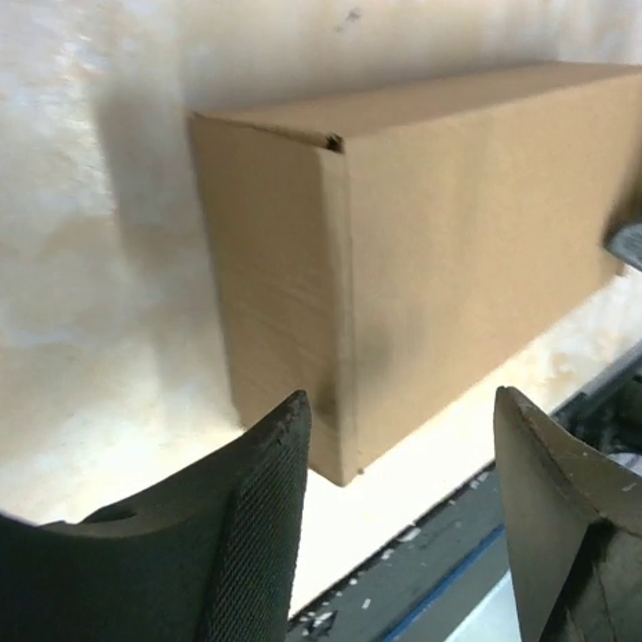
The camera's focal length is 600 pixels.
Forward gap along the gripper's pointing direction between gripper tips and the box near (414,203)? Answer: 3.5cm
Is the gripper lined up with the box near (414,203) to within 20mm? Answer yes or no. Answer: No
